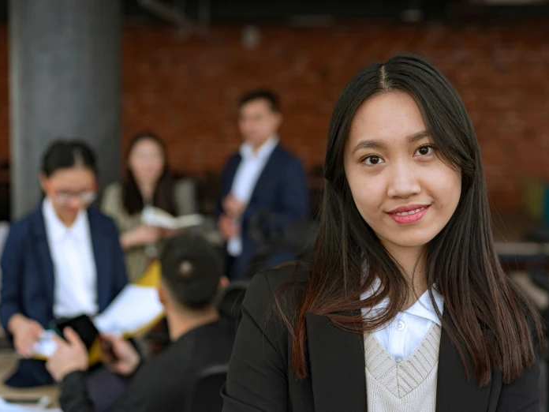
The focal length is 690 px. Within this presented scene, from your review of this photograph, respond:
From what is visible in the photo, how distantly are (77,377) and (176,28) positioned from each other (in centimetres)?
908

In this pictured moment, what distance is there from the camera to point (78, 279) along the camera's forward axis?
2.55m

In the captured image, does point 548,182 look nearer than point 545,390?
No

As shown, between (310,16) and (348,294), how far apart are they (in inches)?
346

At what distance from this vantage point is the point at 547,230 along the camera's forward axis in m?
4.04

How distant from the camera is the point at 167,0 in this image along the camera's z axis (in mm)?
8700

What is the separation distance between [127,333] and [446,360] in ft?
4.99

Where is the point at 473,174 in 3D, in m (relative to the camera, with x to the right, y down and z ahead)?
(0.30, -0.05, 1.04)

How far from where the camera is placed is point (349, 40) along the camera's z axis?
33.5 feet

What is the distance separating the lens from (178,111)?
1039 centimetres

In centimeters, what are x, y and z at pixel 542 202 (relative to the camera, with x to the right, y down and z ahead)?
(301, -4, 782)

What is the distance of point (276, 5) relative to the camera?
30.4ft

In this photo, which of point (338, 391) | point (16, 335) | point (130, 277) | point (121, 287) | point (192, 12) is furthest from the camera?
point (192, 12)

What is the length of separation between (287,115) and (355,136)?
30.8 feet

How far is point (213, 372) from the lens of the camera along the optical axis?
5.37 feet

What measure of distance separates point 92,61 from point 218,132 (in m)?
6.54

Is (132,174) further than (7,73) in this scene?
No

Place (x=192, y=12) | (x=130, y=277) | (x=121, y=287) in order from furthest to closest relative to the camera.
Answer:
(x=192, y=12) > (x=130, y=277) > (x=121, y=287)

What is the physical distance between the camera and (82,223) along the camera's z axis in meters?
2.60

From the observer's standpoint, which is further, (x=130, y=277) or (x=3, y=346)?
(x=130, y=277)

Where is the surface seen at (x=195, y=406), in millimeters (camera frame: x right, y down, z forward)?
(-191, 483, 1666)

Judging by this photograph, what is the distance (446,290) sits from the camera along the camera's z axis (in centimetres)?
107

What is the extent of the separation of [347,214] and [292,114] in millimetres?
9312
